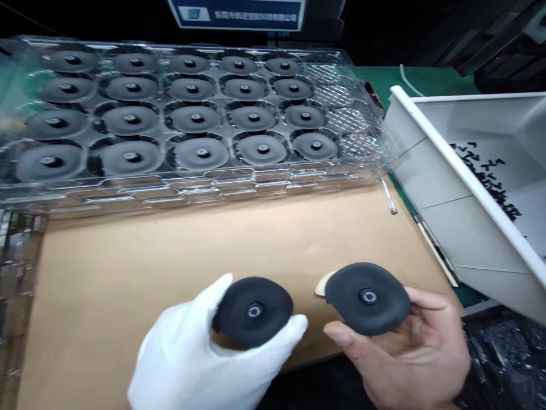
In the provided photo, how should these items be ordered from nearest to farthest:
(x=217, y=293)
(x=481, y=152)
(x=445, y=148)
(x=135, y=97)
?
(x=217, y=293) → (x=445, y=148) → (x=135, y=97) → (x=481, y=152)

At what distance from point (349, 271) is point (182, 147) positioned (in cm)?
25.2

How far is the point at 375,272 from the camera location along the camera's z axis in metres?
0.14

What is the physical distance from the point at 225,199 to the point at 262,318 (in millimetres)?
200

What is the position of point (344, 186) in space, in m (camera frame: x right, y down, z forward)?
(0.125, -0.042, 0.306)

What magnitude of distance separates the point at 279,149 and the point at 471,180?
23.7 centimetres

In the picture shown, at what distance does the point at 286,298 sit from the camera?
154 millimetres

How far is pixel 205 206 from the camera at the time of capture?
0.29m

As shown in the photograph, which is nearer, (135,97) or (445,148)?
(445,148)

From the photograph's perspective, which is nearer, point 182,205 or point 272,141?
point 272,141

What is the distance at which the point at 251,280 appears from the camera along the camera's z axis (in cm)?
15.7

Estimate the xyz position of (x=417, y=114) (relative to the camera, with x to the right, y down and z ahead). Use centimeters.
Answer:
(19.9, -16.6, 22.9)

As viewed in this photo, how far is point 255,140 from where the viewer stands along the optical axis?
241 millimetres

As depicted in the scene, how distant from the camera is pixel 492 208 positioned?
0.18 meters

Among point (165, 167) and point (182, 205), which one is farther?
point (182, 205)

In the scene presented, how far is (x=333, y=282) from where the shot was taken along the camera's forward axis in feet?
0.47

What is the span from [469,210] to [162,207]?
16.14 inches

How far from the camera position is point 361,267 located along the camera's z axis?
0.477ft

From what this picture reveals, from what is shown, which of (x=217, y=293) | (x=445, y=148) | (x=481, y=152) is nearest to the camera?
(x=217, y=293)

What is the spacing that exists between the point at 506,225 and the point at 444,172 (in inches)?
4.05

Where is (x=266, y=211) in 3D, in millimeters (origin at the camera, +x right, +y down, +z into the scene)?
(-9, 13, 284)

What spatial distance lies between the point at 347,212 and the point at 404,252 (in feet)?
0.38

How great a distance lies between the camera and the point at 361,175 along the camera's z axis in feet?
0.90
